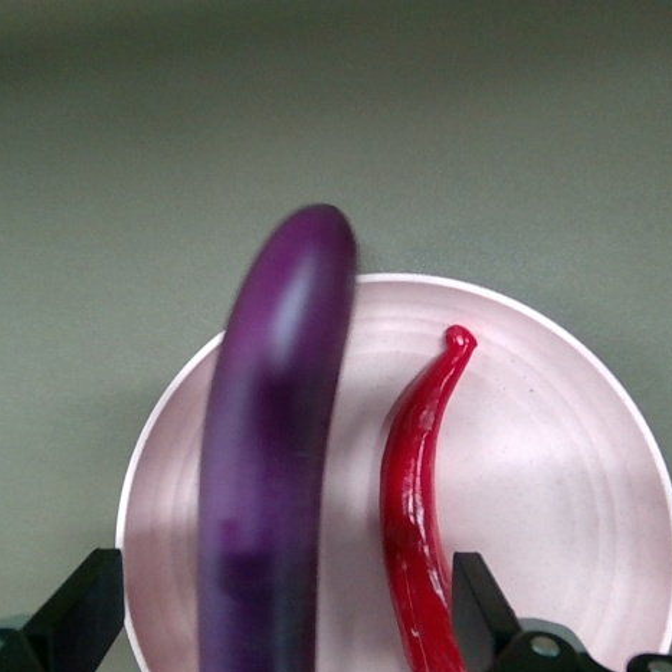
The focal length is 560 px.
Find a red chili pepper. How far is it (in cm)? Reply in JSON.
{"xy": [415, 557], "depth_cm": 20.8}
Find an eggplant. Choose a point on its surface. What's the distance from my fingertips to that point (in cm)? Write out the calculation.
Where the fingertips would meet: at (290, 562), depth ≈ 16.4 cm
Eggplant: at (284, 341), depth ≈ 18.8 cm
Ahead = object depth - fingertip depth = 18.8 - 16.4 = 2.4 cm
Right of the fingertips ≈ -0.4 cm
Down from the fingertips ≈ -6.6 cm
Straight-line distance = √(ahead² + right² + down²) = √(2.4² + (-0.4)² + (-6.6)²) = 7.0 cm
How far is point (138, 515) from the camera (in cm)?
20.8
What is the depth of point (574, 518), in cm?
21.3
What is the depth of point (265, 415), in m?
0.185
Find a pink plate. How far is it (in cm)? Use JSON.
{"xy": [553, 481], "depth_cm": 21.5}
